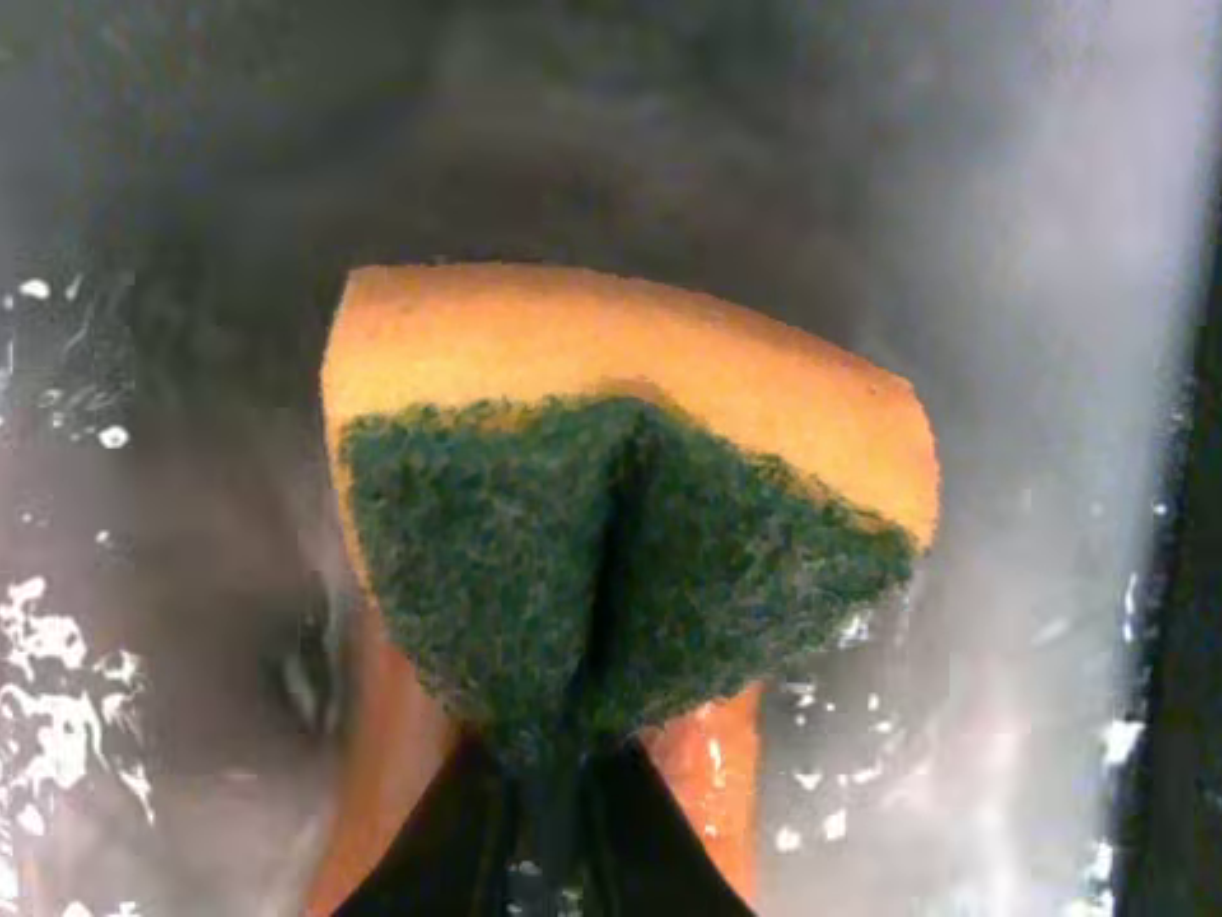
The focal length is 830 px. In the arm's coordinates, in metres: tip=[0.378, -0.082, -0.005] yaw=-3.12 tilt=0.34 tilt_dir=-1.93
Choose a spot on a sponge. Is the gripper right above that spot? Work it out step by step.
Sponge: pixel (617, 551)
Spot straight below the gripper: (539, 752)
Error right in the picture ≈ 0.005 m
Error up in the picture ≈ 0.029 m
Picture right, in the arm's axes = (cos(yaw), sin(yaw)) = (cos(-3.12), sin(-3.12)) = (-1.000, -0.022)
Picture up, in the arm's axes = (-sin(yaw), cos(yaw)) = (0.022, -1.000)
Move = error right * picture right + error up * picture up = 0.005 * (-1.000, -0.022) + 0.029 * (0.022, -1.000) = (-0.004, -0.029) m
Goal = tip + move = (0.378, -0.082) + (-0.004, -0.029) = (0.374, -0.111) m
Distance to move = sqrt((-0.004)^2 + (-0.029)^2) = 0.029 m
Lined up (within 0.02 m)? 0.029 >= 0.02, so no
